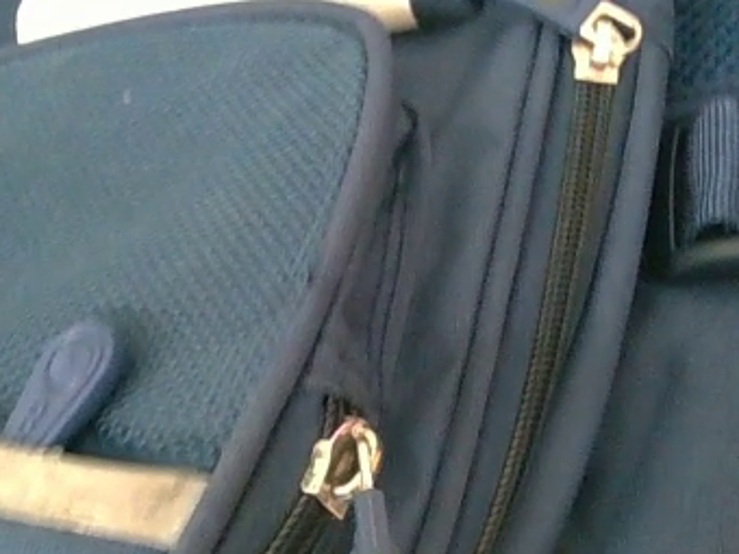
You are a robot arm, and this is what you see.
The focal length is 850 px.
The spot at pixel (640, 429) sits 17.2 cm from the camera.
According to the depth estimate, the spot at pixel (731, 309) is 17.2 cm from the camera.
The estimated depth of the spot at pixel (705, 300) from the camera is 17.4 cm.
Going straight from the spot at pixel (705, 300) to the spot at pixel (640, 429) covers 3.0 cm.
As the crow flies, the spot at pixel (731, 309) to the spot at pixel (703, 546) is 4.9 cm.
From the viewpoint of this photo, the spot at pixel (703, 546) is 16.6 cm away.
